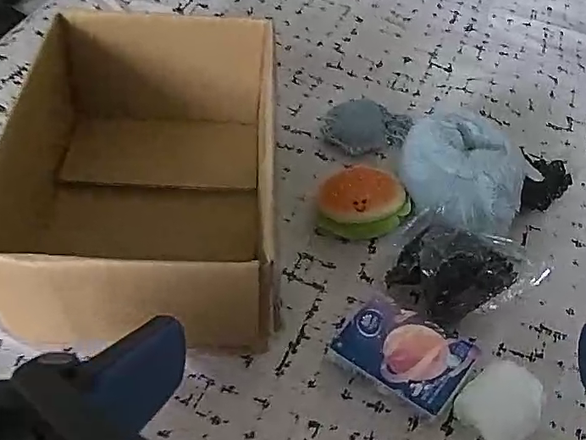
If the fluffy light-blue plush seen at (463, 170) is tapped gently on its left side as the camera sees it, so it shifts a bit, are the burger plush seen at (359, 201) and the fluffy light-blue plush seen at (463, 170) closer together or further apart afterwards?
further apart
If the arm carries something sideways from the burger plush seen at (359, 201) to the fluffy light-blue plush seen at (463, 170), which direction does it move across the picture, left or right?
right
